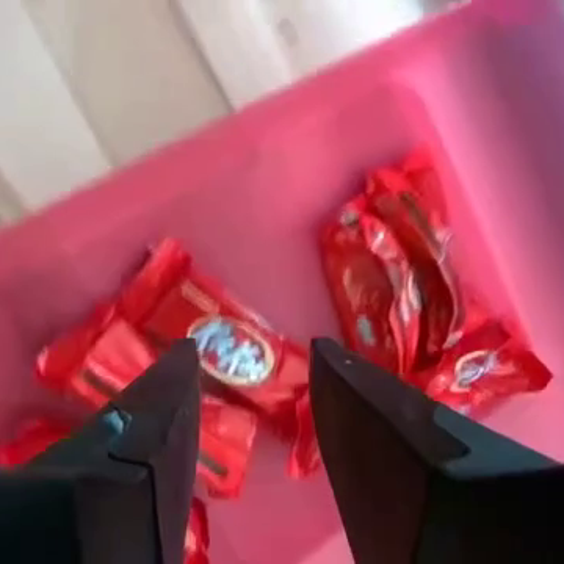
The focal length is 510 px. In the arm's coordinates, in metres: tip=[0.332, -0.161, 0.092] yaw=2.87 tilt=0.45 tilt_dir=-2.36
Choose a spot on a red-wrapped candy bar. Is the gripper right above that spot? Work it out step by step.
Red-wrapped candy bar: at (491, 368)
Spot straight below the gripper: (185, 330)
Gap right in the picture ~ 0.135 m
Gap up in the picture ~ -0.018 m
Picture right, in the arm's axes = (cos(yaw), sin(yaw)) = (cos(2.87), sin(2.87)) = (-0.963, 0.268)
Picture up, in the arm's axes = (-sin(yaw), cos(yaw)) = (-0.268, -0.963)
Move = gap right * picture right + gap up * picture up = 0.135 * (-0.963, 0.268) + (-0.018) * (-0.268, -0.963) = (-0.125, 0.054) m
Goal = tip + move = (0.332, -0.161) + (-0.125, 0.054) = (0.207, -0.107) m
Length of the move = sqrt((-0.125)**2 + 0.054**2) = 0.136 m
Lined up (within 0.02 m)? 0.136 >= 0.02, so no
